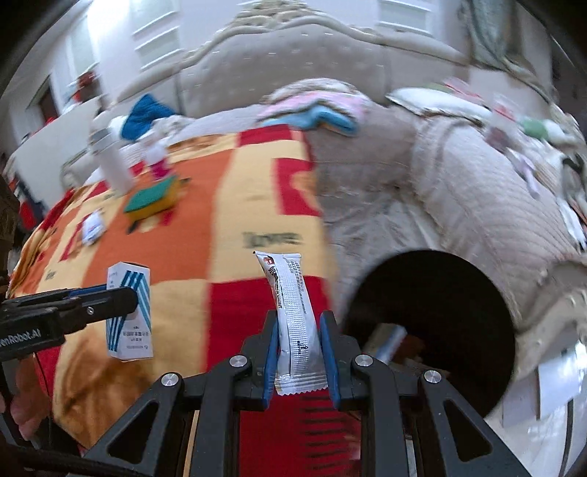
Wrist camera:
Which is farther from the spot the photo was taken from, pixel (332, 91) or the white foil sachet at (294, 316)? Pixel (332, 91).
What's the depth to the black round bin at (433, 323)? 27.6 centimeters.
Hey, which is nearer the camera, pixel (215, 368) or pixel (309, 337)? Pixel (215, 368).
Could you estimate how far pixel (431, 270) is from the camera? 23.5 centimeters.
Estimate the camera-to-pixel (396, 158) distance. 93.0 centimeters.
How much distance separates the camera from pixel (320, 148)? 92.3 centimeters.
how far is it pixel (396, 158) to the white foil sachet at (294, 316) 108.2 centimeters.
